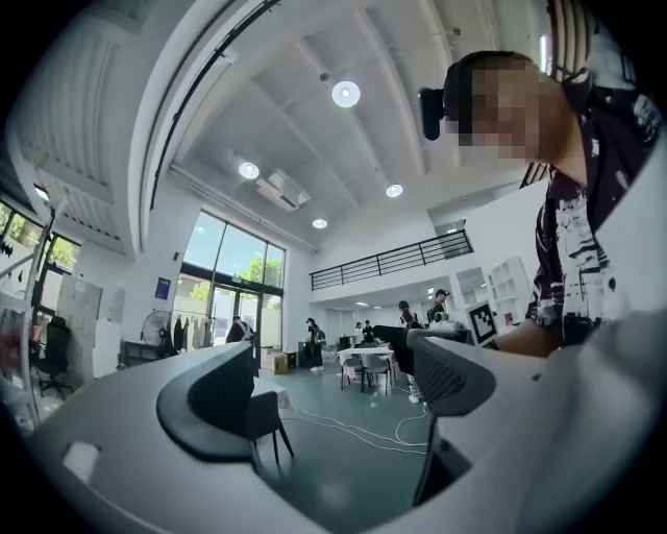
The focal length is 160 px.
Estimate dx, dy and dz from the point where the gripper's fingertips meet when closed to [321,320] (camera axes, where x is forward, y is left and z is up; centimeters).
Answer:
(689.6, 63.9, -247.9)

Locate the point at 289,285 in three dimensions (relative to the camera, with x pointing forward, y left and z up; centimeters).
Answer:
(601.6, 180.7, -76.4)

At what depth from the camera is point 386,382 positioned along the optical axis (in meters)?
2.570

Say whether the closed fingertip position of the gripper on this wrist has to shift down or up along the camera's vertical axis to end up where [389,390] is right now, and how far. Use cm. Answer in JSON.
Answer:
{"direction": "down", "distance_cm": 232.5}

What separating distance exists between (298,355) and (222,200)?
224.31 inches

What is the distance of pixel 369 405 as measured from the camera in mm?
1985

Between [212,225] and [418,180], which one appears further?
[418,180]

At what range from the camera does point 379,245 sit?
18.628ft

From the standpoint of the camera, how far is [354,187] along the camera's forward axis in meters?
5.745

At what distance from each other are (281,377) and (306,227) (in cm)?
599.2

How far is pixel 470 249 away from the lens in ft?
13.197

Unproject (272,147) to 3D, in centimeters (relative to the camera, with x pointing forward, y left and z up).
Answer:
(380.0, 183.8, 347.6)

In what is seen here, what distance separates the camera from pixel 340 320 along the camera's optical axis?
7.974 metres

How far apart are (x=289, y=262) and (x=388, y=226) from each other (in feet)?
13.601

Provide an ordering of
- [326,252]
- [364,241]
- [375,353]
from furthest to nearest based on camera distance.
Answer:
[326,252] → [364,241] → [375,353]

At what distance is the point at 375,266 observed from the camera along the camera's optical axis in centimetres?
561.1

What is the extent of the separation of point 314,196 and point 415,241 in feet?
13.422

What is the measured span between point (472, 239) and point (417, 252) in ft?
5.858

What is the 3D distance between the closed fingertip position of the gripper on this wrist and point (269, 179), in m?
5.229

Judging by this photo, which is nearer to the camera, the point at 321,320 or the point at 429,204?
the point at 429,204

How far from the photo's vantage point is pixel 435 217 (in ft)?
18.061

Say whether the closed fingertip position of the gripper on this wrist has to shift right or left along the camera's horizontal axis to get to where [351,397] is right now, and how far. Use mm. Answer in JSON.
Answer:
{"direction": "right", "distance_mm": 288}

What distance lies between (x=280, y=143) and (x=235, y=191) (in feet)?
6.806

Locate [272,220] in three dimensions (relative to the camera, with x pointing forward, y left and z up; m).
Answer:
(5.493, 2.325, 1.682)

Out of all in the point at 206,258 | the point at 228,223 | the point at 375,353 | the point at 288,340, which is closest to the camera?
the point at 375,353

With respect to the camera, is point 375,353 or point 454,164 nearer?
point 375,353

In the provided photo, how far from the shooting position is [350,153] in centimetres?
446.3
